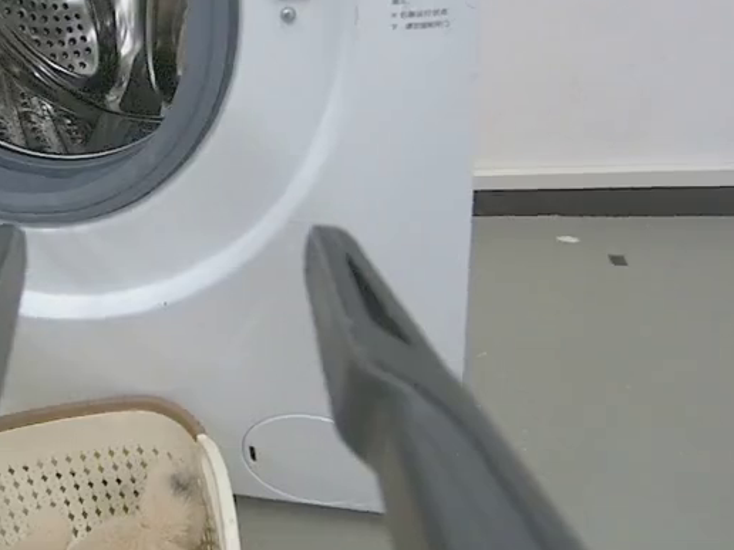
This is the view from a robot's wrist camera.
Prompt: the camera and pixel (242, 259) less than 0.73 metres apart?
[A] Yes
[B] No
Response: [A] Yes

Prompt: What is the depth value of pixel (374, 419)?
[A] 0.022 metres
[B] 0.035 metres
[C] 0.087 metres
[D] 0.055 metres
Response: [C] 0.087 metres

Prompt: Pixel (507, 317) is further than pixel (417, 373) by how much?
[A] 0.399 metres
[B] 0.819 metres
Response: [B] 0.819 metres

